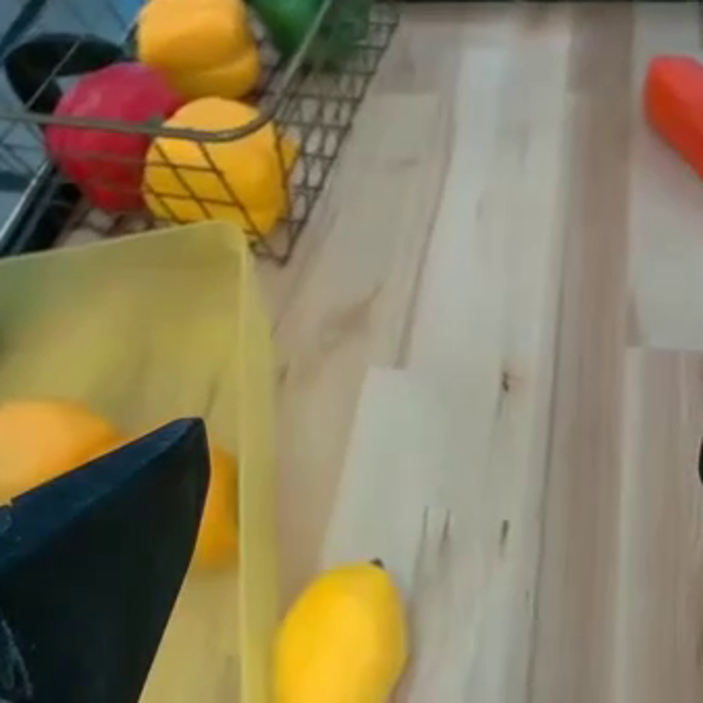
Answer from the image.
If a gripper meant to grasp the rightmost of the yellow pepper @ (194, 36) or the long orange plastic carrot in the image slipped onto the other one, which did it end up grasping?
The yellow pepper.
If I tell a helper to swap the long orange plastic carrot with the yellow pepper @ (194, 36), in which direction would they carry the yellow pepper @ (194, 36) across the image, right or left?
Right.
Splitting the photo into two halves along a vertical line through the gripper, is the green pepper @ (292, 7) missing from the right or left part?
Right.
